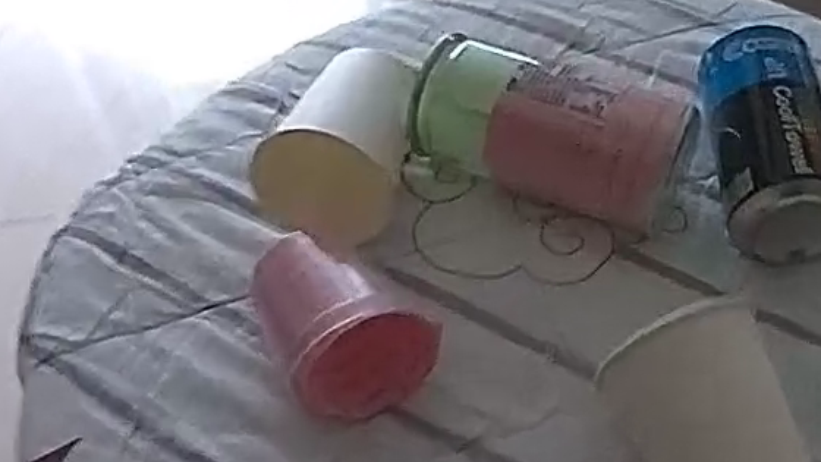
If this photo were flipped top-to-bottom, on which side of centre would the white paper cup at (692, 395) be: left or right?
Right.
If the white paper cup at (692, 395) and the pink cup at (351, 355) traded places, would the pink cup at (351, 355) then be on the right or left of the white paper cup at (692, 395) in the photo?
Right.
